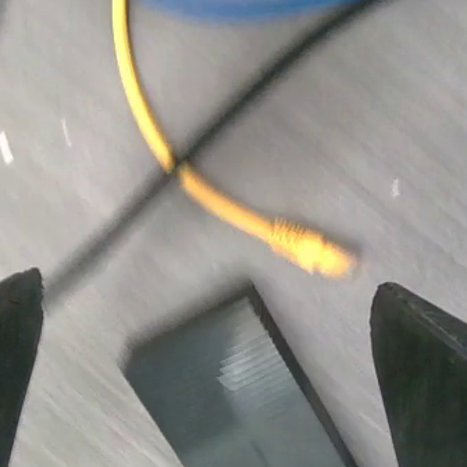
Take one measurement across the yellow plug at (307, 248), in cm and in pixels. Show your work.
Actual size ≈ 4.0 cm
Opposite edges: (273, 227), (346, 273)
Apparent size = √((346 - 273)² + (273 - 227)²) = 86 px
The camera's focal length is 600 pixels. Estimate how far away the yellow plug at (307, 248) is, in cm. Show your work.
Depth = focal length × actual size / apparent size = 600 × 4.0 / 86 = 27.9 cm
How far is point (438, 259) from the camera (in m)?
0.267
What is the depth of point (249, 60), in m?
0.252
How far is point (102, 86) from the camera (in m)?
0.258
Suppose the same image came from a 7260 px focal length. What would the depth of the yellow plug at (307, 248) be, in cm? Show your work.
Depth = focal length × actual size / apparent size = 7260 × 4.0 / 86 = 337.7 cm
